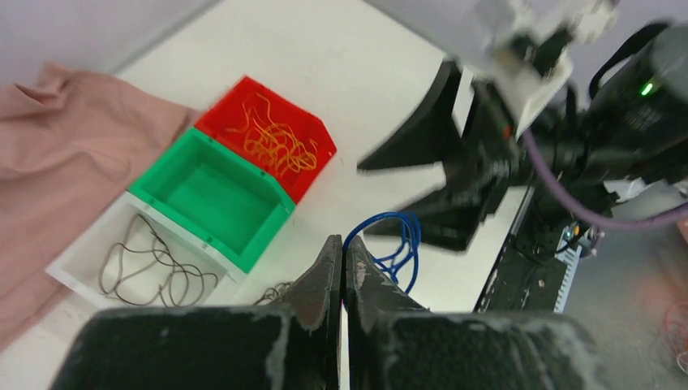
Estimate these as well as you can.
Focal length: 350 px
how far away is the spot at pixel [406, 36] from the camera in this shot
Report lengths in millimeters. 758
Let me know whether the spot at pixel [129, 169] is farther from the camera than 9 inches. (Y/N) Y
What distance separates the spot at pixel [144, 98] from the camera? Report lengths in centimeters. 54.1
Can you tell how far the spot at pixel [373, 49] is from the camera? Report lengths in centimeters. 72.5
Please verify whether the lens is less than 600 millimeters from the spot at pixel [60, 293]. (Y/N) Y
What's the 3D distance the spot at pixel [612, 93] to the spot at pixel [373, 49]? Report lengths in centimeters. 57.6
